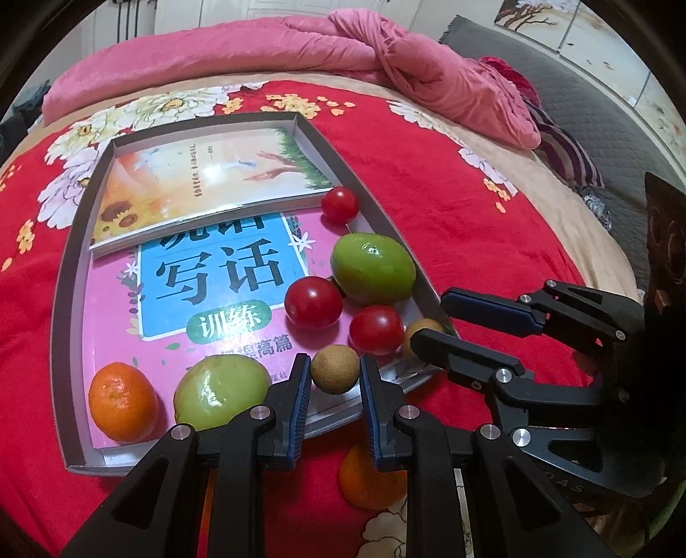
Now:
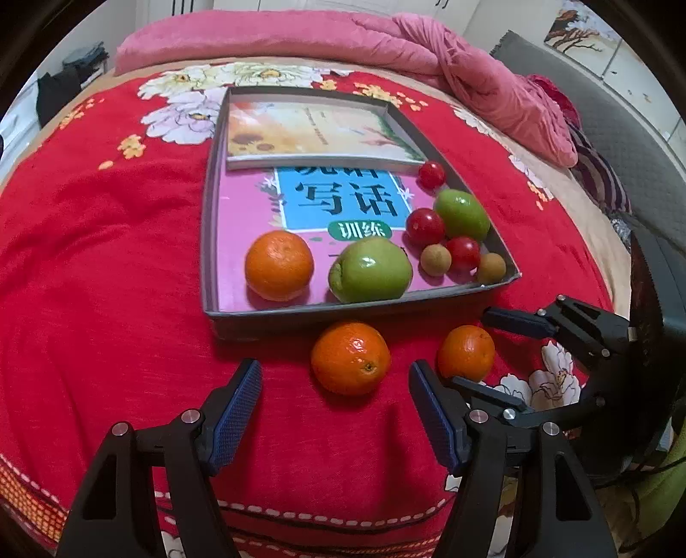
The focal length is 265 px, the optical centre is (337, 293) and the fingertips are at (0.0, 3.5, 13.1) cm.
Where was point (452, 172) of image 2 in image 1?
[368, 198]
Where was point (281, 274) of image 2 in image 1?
[114, 423]
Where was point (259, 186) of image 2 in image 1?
[121, 276]
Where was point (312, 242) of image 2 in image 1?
[167, 354]
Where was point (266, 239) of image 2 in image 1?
[99, 379]
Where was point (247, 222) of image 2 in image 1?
[107, 332]
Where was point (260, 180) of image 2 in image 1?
[122, 269]
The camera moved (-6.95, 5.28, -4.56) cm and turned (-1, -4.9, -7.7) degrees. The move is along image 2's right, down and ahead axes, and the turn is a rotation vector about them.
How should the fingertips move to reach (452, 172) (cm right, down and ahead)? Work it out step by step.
Same point in image 1: (368, 198)
Lens distortion: too large to triangulate
Depth ~ 23.4 cm
Right of the camera ~ 11.8 cm
Down from the camera ~ -12.5 cm
Offset = (right, down, depth) - fingertips = (11.8, -12.5, 23.4) - (0.0, 3.5, 13.1) = (11.8, -16.0, 10.3) cm
Would the fingertips close on that exact spot? no
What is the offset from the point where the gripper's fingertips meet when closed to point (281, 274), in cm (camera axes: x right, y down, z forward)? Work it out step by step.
Same point in image 1: (114, 423)
Lens distortion: too large to triangulate
Depth ~ 12.9 cm
Right of the camera = (x - centre x) * depth / focal length = (281 - 337) * 12.9 / 265 = -2.7 cm
Down from the camera = (y - centre y) * depth / focal length = (274 - 293) * 12.9 / 265 = -0.9 cm
Offset = (right, down, depth) - fingertips = (-2.7, -0.9, 12.9) - (0.0, 3.5, 13.1) = (-2.7, -4.4, -0.2) cm
Would the fingertips close on that exact spot? no
